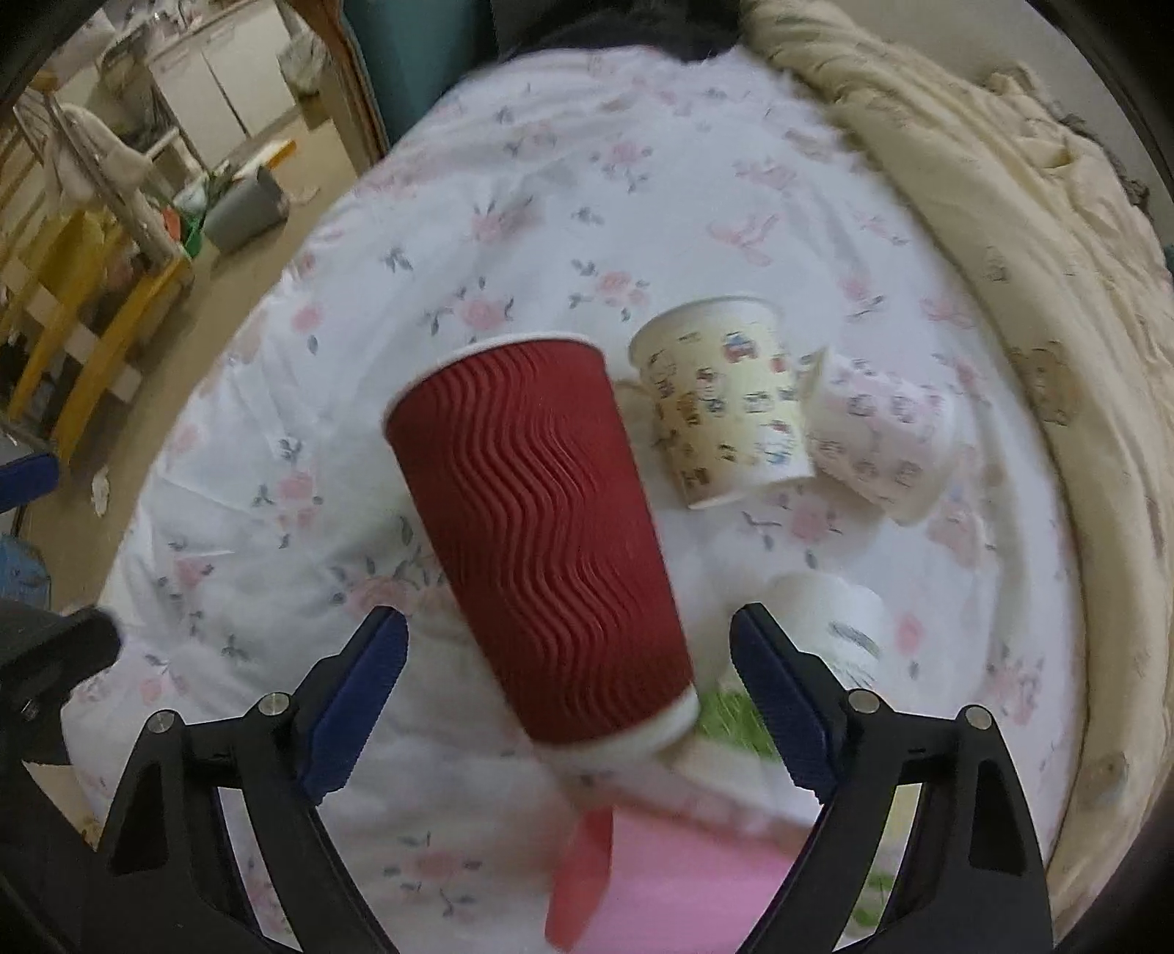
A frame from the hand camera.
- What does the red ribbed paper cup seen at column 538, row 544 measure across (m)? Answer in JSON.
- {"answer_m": 0.067}
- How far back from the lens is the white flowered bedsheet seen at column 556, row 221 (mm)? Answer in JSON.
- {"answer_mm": 242}
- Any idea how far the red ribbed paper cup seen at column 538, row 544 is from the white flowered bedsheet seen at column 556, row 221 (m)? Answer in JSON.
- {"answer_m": 0.215}
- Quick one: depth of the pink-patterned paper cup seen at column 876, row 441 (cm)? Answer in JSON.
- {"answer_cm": 15.1}
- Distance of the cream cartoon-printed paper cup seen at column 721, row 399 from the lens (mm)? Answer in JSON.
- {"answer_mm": 149}
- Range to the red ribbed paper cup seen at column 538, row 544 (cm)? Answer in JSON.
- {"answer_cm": 12.2}
